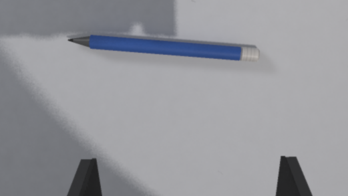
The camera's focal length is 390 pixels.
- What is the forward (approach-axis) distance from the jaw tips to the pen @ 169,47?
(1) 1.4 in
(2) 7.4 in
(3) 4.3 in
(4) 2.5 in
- (3)
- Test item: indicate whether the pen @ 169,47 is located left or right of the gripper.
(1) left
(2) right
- (1)
